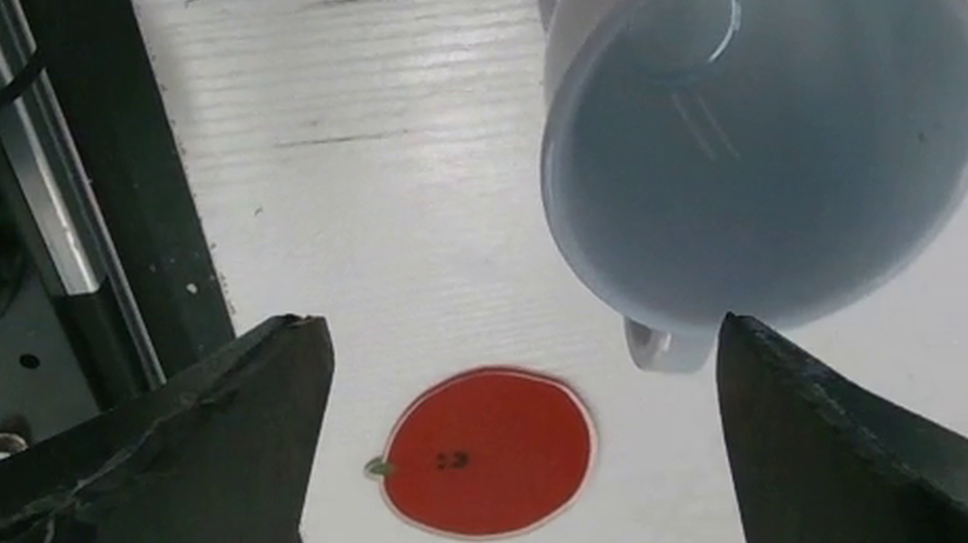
Q1. To put the grey-blue cup dead centre, is aiming the camera a bit more to the left the correct fix?
A) no B) yes
A1. A

Q2. Would someone who claims the grey-blue cup lies right of the image centre be mistaken?
A) yes B) no
A2. B

